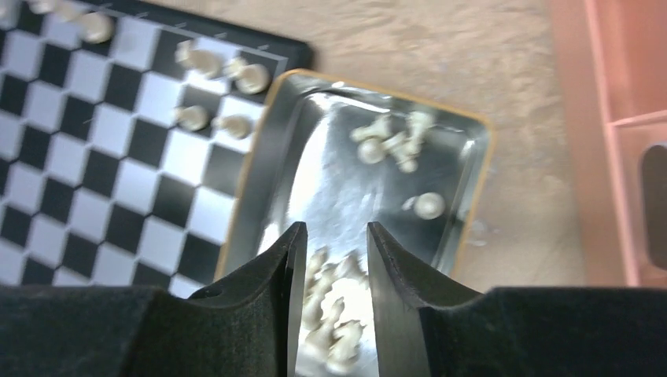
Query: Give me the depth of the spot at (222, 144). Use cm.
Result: The depth is 22.5 centimetres.
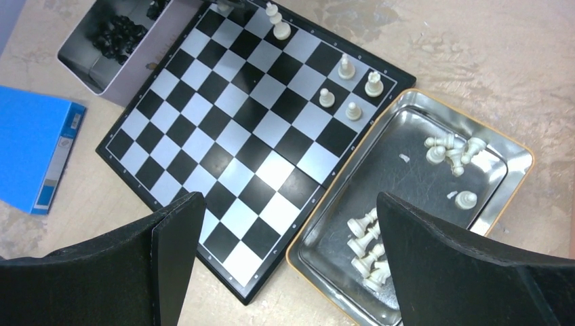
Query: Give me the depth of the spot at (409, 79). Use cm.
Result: The depth is 29.1 centimetres.
